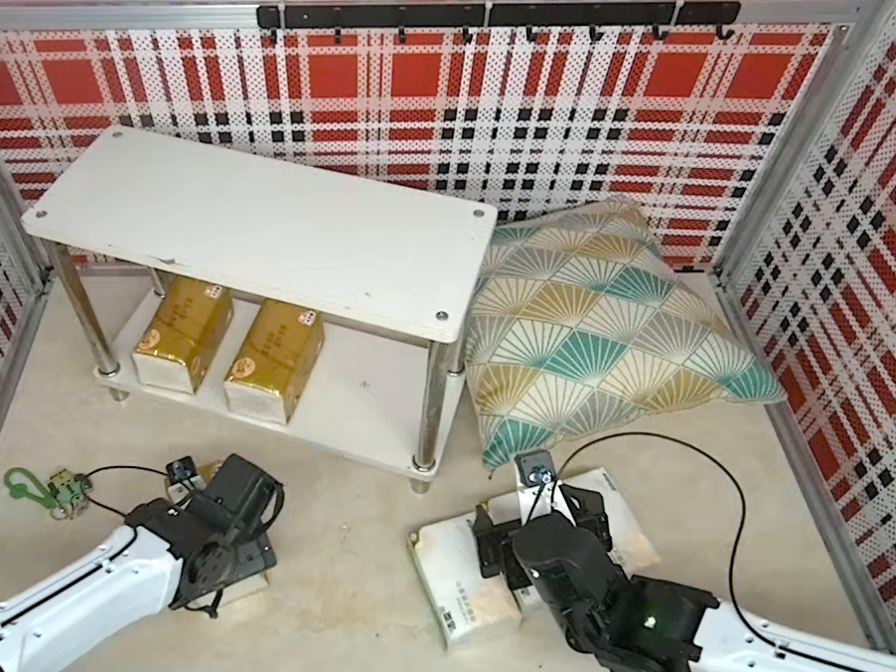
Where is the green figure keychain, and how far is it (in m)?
(66, 495), 0.953 m
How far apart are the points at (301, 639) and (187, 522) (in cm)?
31.1
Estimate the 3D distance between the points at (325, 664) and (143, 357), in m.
0.443
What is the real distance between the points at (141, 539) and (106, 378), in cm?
47.1
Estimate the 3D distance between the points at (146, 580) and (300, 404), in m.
0.447
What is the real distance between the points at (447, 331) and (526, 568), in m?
0.227
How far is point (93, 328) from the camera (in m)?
0.955
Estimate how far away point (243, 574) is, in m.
0.786
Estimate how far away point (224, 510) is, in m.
0.683
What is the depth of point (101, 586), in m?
0.530
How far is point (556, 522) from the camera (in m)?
0.637
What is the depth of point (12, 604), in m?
0.490
